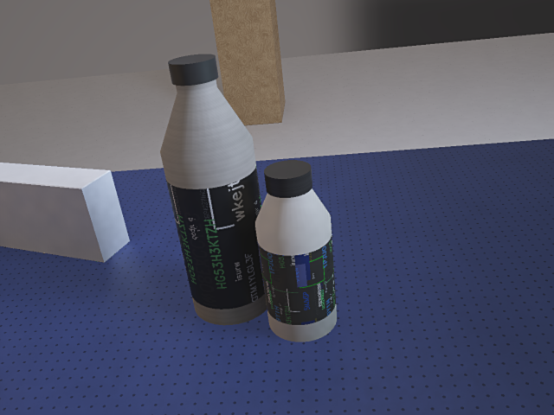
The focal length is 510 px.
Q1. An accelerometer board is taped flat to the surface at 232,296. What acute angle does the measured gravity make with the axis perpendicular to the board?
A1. 90°

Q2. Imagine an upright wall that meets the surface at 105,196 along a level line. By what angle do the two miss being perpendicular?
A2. 90°

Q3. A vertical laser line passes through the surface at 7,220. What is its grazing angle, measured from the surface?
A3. 0°

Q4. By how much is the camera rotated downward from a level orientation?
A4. 27°

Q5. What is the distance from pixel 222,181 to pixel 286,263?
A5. 2.6 inches

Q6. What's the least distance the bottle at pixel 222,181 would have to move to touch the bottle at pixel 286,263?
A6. 0.2 inches

